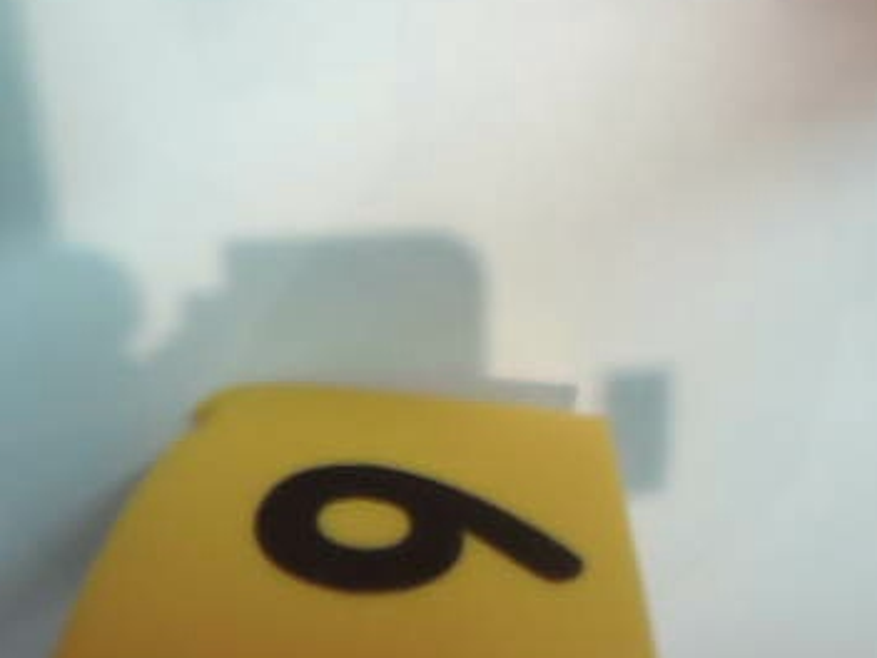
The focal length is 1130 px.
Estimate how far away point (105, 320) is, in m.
0.132
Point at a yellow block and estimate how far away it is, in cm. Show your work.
Pixel: (355, 631)
Endpoints: (68, 633), (649, 633)
Apparent size = 649 - 68 = 581 px
True size ≈ 4.7 cm
Depth = focal length × true size / apparent size = 1130 × 4.7 / 581 = 9.1 cm
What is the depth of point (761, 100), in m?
0.134
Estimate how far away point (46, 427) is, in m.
0.136
